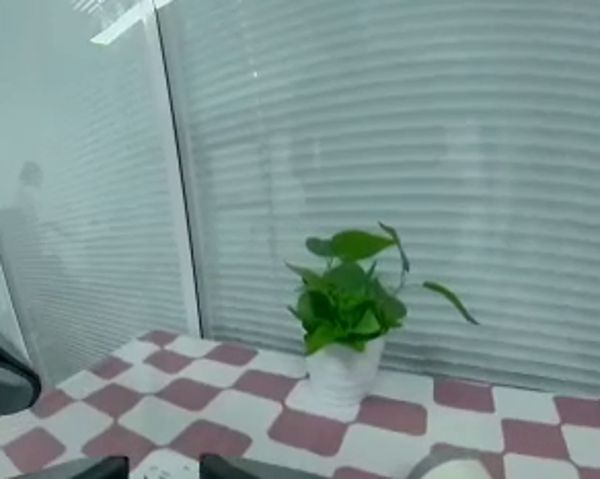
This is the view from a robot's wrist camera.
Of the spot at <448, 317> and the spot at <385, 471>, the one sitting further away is the spot at <448, 317>.
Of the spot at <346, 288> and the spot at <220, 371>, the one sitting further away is the spot at <220, 371>.
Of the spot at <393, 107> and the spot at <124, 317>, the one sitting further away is the spot at <124, 317>.
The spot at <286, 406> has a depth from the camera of 37.9 centimetres.
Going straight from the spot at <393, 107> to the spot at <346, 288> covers 27.0 centimetres.
